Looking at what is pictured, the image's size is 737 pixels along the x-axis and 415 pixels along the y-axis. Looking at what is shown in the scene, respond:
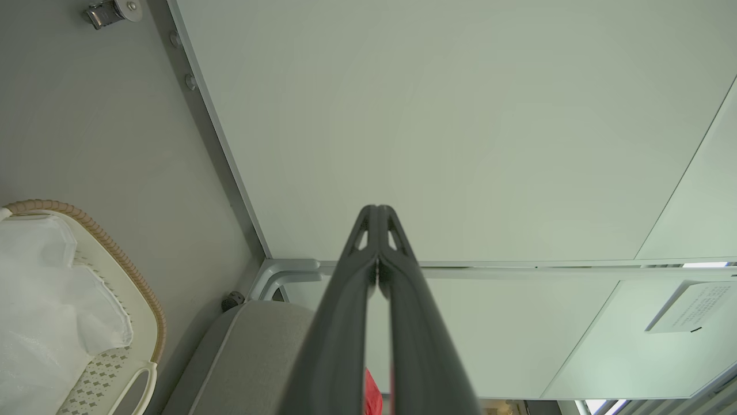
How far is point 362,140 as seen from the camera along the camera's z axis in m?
0.60

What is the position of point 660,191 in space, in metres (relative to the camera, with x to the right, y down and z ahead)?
(0.653, -0.015, 0.599)

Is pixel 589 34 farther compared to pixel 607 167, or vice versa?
pixel 607 167

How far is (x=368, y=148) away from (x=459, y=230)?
32.3cm

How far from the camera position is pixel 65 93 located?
347 millimetres

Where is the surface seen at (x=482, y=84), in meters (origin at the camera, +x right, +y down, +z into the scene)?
(0.213, -0.212, 0.521)

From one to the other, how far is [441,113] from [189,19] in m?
0.50

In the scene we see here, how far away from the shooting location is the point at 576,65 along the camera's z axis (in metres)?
0.49

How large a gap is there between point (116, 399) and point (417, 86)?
65.0 cm

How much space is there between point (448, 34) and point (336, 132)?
277 mm

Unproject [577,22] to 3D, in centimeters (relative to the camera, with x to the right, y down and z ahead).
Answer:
(34.7, -29.1, 44.8)

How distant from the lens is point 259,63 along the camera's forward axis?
53.2cm

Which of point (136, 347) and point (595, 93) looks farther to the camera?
point (595, 93)

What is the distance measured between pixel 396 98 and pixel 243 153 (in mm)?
367

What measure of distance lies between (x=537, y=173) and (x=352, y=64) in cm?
45.3

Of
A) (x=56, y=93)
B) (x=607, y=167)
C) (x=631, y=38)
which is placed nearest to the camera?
(x=56, y=93)

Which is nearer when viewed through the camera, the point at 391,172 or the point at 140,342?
the point at 140,342

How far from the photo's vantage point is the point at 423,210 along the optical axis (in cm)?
70.0

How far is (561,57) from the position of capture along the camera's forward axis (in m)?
0.48

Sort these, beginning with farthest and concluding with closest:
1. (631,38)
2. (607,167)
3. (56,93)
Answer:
(607,167) > (631,38) > (56,93)

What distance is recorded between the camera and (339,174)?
2.155 feet

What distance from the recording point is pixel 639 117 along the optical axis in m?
0.52

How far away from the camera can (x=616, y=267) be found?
745 mm
